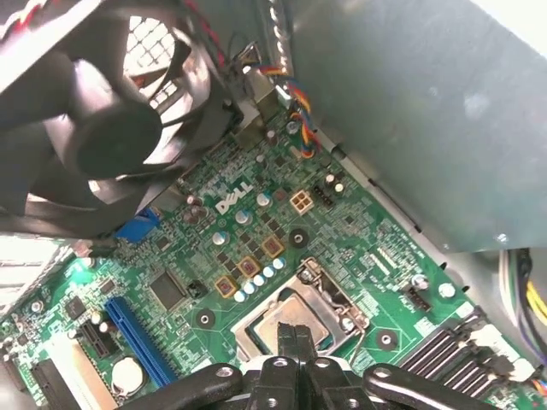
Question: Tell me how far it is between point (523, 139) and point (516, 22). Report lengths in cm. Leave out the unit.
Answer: 3.0

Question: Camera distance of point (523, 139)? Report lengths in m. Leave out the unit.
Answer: 0.081

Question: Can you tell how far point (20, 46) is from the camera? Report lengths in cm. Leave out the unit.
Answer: 7.4

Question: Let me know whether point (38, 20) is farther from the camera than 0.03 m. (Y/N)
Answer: Y

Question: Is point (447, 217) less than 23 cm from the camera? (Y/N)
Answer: Y

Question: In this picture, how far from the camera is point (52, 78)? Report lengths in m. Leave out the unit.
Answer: 0.096

